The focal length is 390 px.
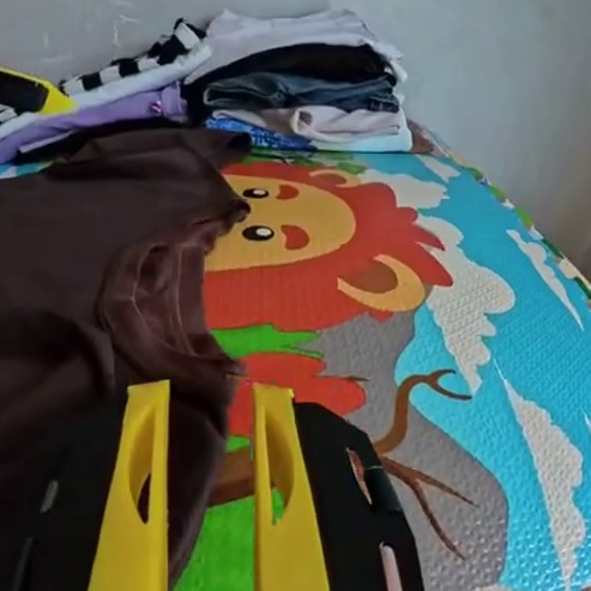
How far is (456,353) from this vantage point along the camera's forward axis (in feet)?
0.892

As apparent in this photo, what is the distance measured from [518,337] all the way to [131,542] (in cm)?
31.7

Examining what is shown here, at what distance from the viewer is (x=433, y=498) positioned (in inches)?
7.22

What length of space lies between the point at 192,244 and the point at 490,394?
25.8 centimetres

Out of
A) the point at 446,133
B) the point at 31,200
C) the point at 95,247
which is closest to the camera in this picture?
the point at 95,247

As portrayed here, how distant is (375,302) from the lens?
0.306 meters

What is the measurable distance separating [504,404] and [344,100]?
1.635 ft

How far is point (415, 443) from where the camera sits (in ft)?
0.686

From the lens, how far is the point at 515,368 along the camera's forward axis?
0.881 feet

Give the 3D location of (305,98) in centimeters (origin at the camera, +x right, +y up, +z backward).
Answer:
(2.4, 28.3, -55.1)

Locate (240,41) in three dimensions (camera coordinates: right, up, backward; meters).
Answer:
(-0.066, 0.407, -0.576)

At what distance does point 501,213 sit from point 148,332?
45.5 cm

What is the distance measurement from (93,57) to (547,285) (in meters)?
0.927

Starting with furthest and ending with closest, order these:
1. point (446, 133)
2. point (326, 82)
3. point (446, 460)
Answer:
1. point (446, 133)
2. point (326, 82)
3. point (446, 460)

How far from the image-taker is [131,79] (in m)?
0.551

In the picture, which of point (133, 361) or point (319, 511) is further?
point (133, 361)

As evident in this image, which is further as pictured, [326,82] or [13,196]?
[326,82]

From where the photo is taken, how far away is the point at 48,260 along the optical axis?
0.316m

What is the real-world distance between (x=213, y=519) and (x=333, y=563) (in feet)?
0.400

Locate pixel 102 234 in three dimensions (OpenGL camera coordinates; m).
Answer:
(-0.182, 0.065, -0.355)

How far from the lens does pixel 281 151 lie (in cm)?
61.2

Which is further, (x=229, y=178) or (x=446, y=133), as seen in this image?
(x=446, y=133)

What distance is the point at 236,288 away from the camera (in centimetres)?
30.3
